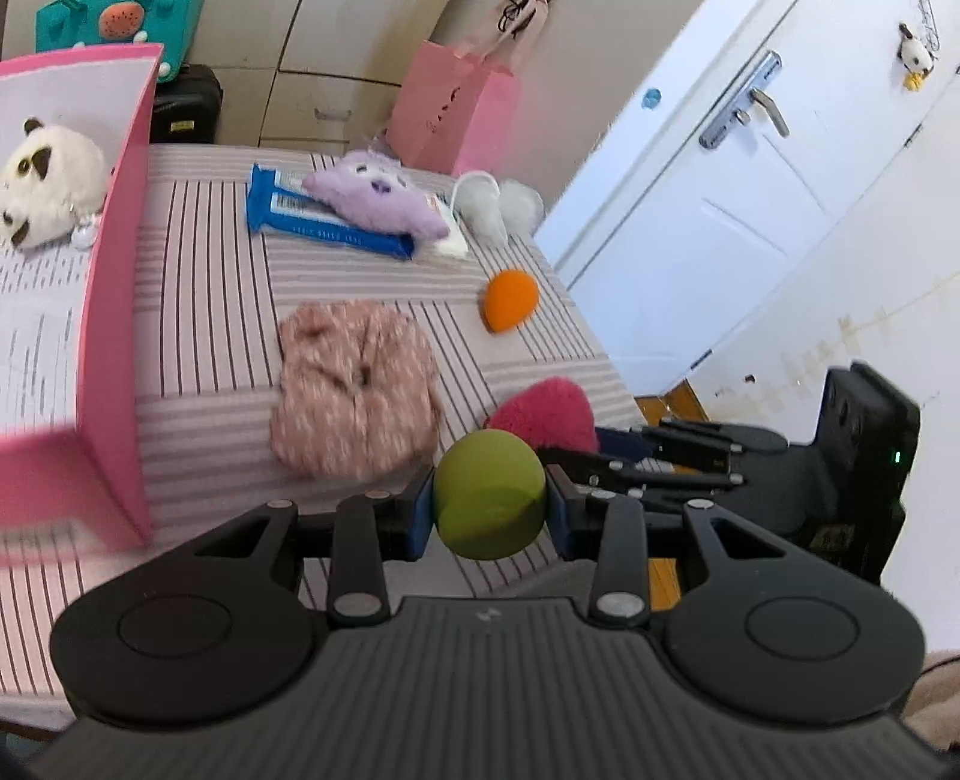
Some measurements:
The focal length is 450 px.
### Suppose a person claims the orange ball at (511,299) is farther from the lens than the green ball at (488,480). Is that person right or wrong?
right

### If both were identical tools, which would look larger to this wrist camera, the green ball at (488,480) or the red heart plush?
the green ball

